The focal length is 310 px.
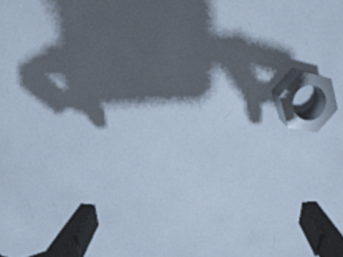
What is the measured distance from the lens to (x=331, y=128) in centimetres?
17.5

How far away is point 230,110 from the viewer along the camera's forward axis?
17.5cm

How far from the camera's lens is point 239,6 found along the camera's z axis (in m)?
0.156

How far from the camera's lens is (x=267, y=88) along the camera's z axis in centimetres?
17.0
